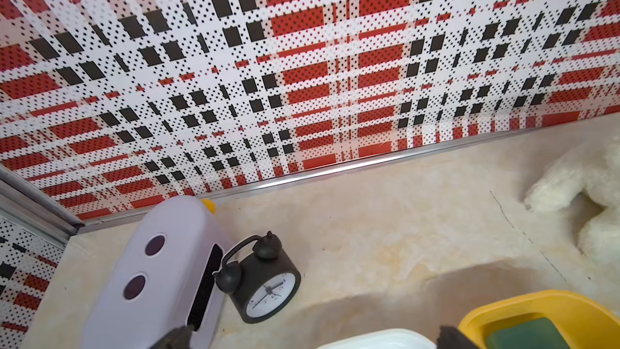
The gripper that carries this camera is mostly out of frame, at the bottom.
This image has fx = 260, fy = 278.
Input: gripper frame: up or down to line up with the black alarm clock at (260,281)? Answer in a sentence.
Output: For pointing at the black alarm clock at (260,281), the required vertical shift in the gripper's frame is down.
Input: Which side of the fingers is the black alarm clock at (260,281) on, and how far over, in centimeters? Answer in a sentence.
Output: Laterally, the black alarm clock at (260,281) lies away from the gripper tips by 6 cm to the left.
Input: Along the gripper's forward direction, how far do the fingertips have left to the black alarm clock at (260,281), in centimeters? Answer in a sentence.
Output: The forward distance from the fingertips along the gripper's pointing direction to the black alarm clock at (260,281) is 16 cm.
